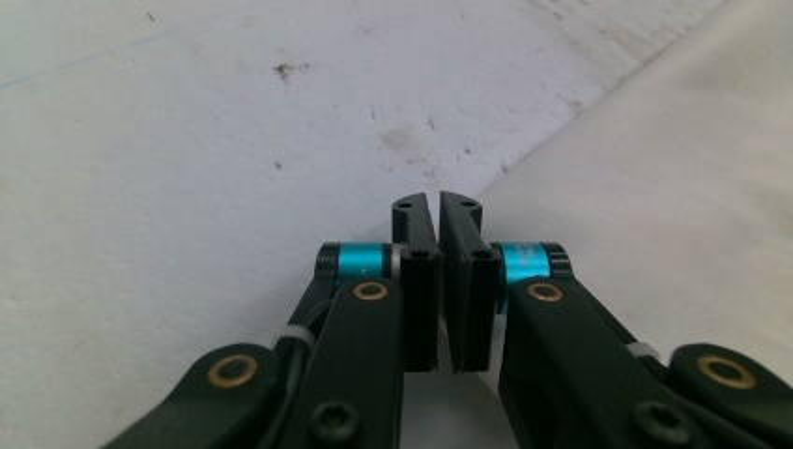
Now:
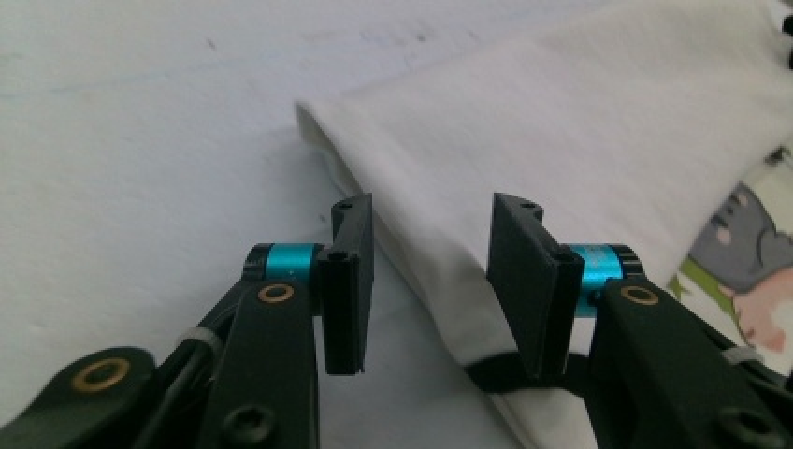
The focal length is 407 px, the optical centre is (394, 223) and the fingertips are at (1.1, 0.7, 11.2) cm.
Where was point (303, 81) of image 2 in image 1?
[248, 37]
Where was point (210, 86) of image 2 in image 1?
[154, 58]
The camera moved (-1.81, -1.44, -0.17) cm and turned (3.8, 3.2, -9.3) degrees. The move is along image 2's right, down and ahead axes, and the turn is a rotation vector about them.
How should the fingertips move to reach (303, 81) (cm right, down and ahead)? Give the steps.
In image 1: (248, 37)
Lens distortion: small
With the camera's turn undone = (248, 37) rotated by (-3.8, -3.2, 9.3) degrees = (256, 43)
Shift in x = 256 - 303 = -47 px
Pixels from centre = 256 - 394 = -138 px
Depth = (focal length × move right - pixels from centre × move ahead) / shift = (407 × (-1.81) - (-138) × (-0.17)) / (-47) = (-736.67 - 23.46) / (-47) = -760.13 / (-47) = 16.2 cm
Right of the camera = (x - centre x) × depth / focal length = (303 - 394) × 16.2 / 407 = -3.6 cm
Down from the camera = (y - centre y) × depth / focal length = (81 - 223) × 16.2 / 407 = -5.7 cm
From the fingertips = (right, down, depth) - fingertips = (-3.6, -5.7, 16.2) - (1.1, 0.7, 11.2) = (-4.7, -6.4, 5.0) cm
Between the fingers? no
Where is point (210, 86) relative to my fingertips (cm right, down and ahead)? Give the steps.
In image 1: (154, 58)
Lens distortion: small
With the camera's turn undone = (154, 58) rotated by (-3.8, -3.2, 9.3) degrees = (158, 46)
Shift in x = 158 - 210 = -52 px
Pixels from centre = 158 - 394 = -236 px
Depth = (focal length × move right - pixels from centre × move ahead) / shift = (407 × (-1.81) - (-236) × (-0.17)) / (-52) = (-736.67 - 40.12) / (-52) = -776.79 / (-52) = 14.9 cm
Right of the camera = (x - centre x) × depth / focal length = (210 - 394) × 14.9 / 407 = -6.7 cm
Down from the camera = (y - centre y) × depth / focal length = (86 - 223) × 14.9 / 407 = -5.0 cm
From the fingertips = (right, down, depth) - fingertips = (-6.7, -5.0, 14.9) - (1.1, 0.7, 11.2) = (-7.8, -5.7, 3.7) cm
Between the fingers? no
